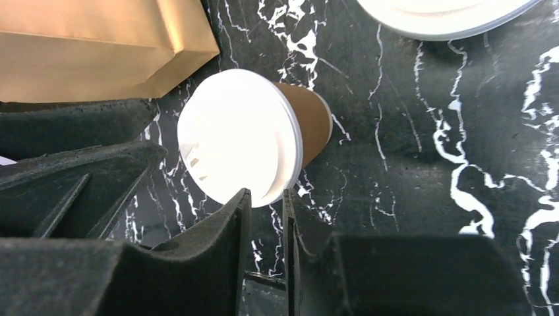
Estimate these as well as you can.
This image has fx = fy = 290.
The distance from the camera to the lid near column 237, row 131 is 16.9 centimeters.
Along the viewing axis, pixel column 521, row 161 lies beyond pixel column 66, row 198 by 4.9 centimeters.
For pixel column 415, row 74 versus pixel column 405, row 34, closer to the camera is pixel column 405, row 34.
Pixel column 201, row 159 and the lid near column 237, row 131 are 3.7 centimeters apart.
